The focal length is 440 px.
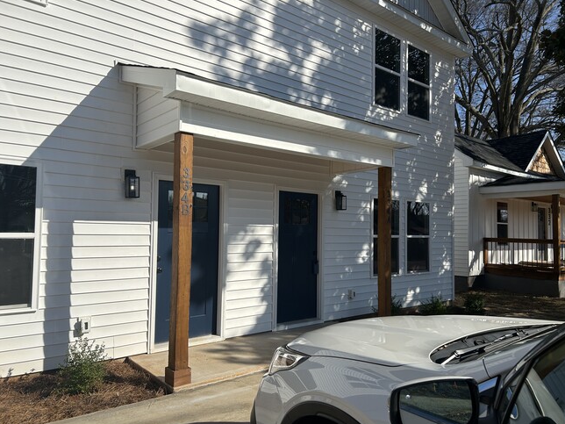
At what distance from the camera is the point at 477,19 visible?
2432 centimetres

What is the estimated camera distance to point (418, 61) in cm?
1002

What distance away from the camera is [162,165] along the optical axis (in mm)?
5864

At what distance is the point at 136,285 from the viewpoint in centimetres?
562

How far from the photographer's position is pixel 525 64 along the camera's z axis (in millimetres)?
23945

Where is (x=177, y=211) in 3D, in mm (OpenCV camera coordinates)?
(-1097, -9, 4652)

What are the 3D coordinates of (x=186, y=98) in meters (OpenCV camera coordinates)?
(-0.99, -1.17, 4.61)

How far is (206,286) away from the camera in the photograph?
20.7 ft

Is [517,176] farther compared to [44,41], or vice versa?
[517,176]

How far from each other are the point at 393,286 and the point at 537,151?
38.8ft

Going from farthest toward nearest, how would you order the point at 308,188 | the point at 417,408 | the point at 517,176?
the point at 517,176, the point at 308,188, the point at 417,408

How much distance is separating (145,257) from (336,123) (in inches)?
120

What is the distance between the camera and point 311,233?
25.2ft

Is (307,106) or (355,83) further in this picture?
(355,83)

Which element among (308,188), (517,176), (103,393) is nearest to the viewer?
(103,393)

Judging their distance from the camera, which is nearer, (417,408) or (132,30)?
(417,408)

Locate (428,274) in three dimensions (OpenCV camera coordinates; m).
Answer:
(3.28, 1.40, 9.99)

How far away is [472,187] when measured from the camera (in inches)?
546

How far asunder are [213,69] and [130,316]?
3.62 meters

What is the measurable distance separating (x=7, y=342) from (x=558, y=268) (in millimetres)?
13187

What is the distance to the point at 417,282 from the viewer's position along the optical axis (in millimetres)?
9655

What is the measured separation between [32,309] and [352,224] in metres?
5.39

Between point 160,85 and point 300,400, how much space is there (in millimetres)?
3685
